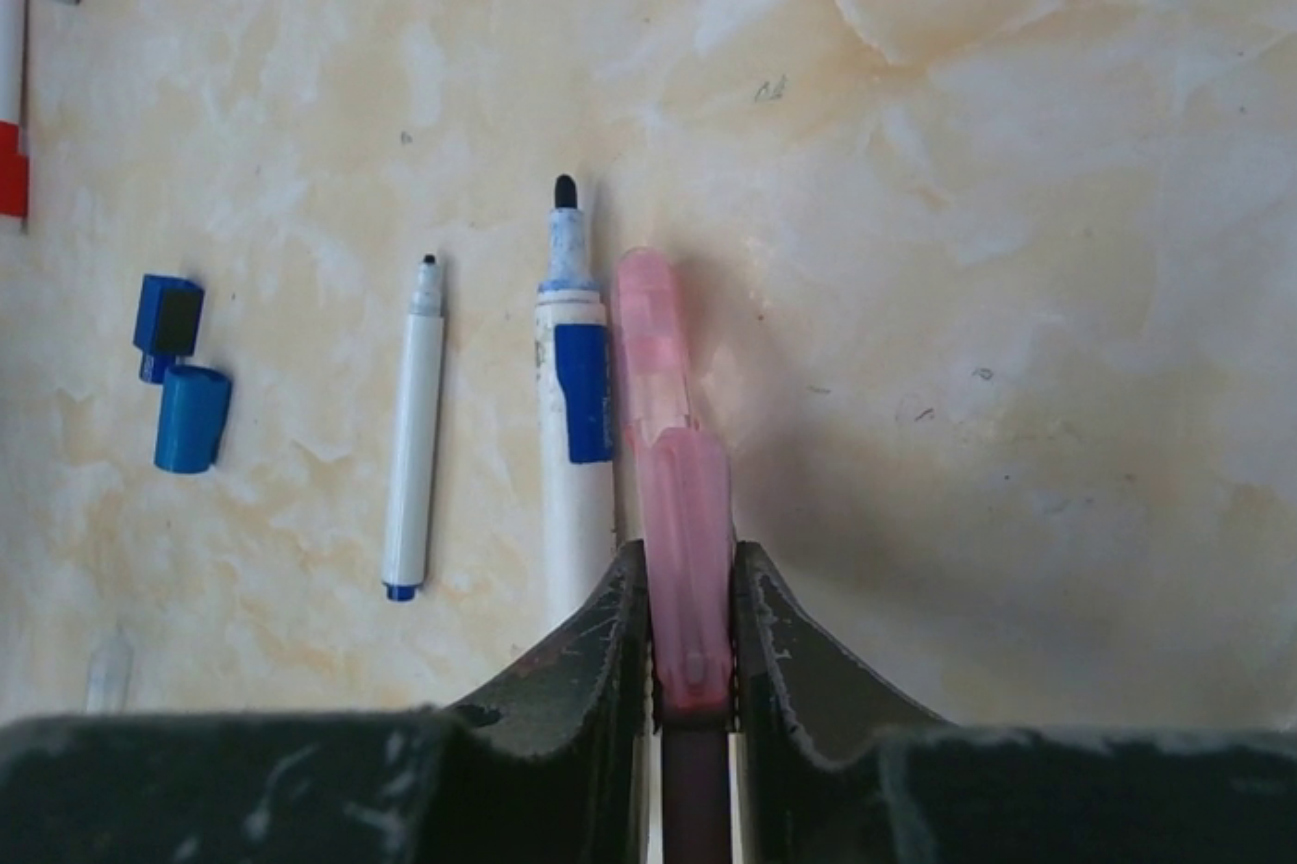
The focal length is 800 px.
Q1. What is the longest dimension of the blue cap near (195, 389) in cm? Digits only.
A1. 3.3

